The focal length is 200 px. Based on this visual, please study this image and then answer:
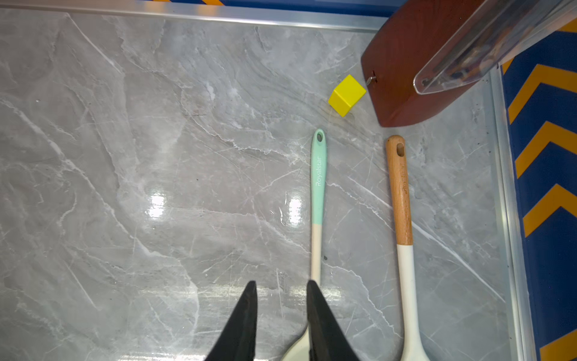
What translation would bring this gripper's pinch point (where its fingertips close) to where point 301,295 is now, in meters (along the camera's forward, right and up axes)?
(0.143, 0.022, -0.081)

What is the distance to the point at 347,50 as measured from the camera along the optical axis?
0.286 meters

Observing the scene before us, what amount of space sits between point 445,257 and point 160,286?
1.135 feet

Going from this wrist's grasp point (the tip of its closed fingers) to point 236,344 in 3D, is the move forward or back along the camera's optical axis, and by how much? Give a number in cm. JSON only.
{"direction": "back", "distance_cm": 3.4}

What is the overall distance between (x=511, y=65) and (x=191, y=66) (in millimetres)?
500

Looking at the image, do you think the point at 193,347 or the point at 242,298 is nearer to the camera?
the point at 242,298

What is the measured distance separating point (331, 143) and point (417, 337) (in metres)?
0.232

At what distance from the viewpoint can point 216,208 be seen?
25.0cm

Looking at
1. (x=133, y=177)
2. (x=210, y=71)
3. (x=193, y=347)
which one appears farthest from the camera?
(x=210, y=71)

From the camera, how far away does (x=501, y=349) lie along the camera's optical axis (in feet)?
0.779

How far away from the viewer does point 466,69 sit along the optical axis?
0.646 ft

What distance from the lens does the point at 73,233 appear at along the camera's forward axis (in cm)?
24.1

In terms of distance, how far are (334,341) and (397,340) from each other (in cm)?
24.7

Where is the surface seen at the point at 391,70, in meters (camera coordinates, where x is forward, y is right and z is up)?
(0.231, 0.125, 0.113)

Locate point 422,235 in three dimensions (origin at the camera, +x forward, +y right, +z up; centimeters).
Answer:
(25.3, 17.5, -6.9)

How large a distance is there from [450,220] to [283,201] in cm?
21.5

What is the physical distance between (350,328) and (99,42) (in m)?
0.473

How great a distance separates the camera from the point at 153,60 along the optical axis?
276mm

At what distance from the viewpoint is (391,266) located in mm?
247

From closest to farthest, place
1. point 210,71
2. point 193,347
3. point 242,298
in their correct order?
1. point 242,298
2. point 193,347
3. point 210,71

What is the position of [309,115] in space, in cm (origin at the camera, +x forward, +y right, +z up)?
(27.1, 3.6, 7.6)

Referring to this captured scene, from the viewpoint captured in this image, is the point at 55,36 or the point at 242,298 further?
the point at 55,36

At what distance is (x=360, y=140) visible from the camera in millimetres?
268

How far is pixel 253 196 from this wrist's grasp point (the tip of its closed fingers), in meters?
0.165

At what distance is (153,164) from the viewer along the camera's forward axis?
255 mm

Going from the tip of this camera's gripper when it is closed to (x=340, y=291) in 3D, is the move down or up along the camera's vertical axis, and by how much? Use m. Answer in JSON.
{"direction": "down", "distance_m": 0.076}
